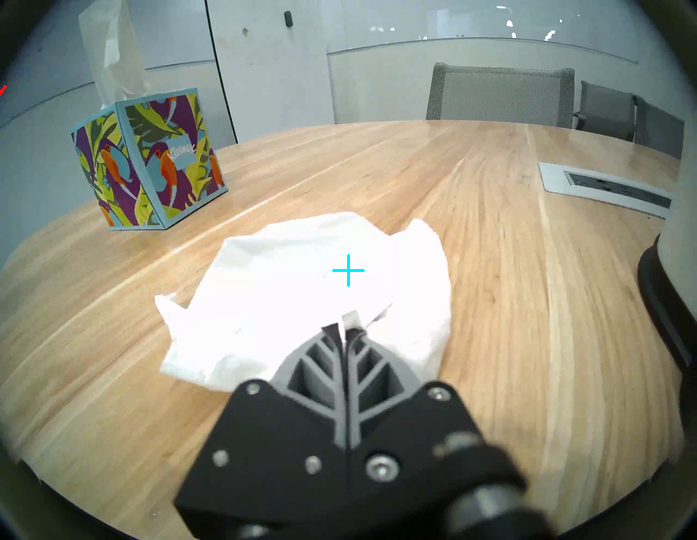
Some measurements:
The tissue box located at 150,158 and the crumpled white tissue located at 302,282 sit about 212 millimetres from each other.
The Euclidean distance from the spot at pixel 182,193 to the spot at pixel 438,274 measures 275 millimetres.
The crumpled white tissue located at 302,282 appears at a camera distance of 155 millimetres.
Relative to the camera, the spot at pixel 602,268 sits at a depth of 138 millimetres.
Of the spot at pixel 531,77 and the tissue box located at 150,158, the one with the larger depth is the spot at pixel 531,77.
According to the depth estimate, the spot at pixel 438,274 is 137 millimetres from the camera.
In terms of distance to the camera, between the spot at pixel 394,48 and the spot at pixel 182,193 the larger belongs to the spot at pixel 394,48.
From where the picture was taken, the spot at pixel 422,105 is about 2305 millimetres away.
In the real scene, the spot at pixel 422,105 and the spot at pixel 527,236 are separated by 2629 millimetres, point to point.
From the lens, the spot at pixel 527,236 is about 178 millimetres away.
